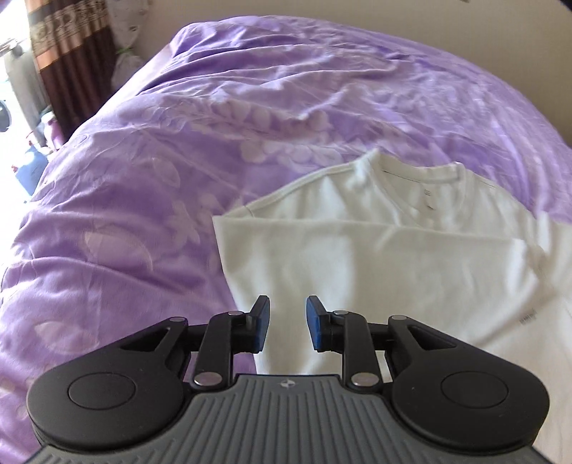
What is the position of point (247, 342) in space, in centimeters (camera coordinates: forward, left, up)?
(9.6, 1.6, -4.0)

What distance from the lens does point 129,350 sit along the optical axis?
6.5cm

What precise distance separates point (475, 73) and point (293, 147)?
93.1 centimetres

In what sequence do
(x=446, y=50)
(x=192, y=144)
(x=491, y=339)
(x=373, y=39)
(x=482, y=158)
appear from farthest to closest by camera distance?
(x=446, y=50), (x=373, y=39), (x=482, y=158), (x=192, y=144), (x=491, y=339)

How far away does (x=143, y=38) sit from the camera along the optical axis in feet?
3.765

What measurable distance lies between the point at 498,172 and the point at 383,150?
25.4 cm

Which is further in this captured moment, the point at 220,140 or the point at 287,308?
the point at 220,140

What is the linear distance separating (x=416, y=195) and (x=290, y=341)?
0.240 m

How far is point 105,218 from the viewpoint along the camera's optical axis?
0.214 metres

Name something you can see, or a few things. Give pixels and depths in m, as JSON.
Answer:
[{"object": "white T-shirt", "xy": [393, 257], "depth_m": 0.270}, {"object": "purple bedspread", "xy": [142, 178], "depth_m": 0.247}]

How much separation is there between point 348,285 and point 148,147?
0.866 ft

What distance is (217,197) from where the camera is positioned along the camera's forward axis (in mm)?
278

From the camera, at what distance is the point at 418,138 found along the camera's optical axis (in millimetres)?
369

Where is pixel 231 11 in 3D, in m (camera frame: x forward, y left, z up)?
(1.127, 0.331, 1.340)

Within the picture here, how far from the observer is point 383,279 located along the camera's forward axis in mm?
254

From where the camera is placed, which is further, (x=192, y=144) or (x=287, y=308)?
(x=192, y=144)

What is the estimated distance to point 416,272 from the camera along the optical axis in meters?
0.265

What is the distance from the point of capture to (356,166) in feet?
1.032
